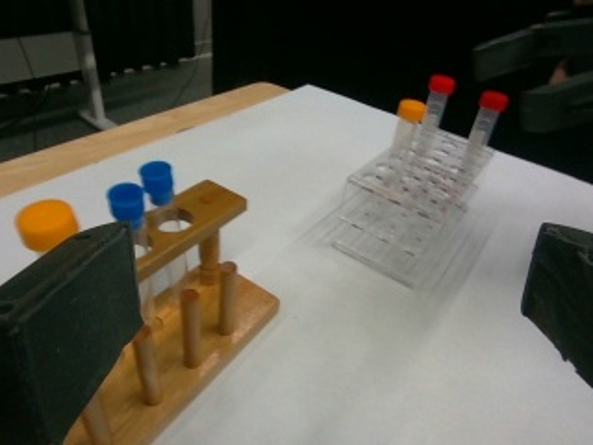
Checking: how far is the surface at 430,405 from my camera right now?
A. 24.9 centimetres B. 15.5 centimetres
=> A
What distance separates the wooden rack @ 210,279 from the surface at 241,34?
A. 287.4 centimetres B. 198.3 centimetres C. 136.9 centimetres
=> C
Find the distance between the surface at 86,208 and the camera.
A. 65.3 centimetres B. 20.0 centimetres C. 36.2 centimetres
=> C
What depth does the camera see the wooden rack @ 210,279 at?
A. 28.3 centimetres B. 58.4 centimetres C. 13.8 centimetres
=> A
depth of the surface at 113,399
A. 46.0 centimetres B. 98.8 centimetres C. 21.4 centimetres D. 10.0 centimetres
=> C
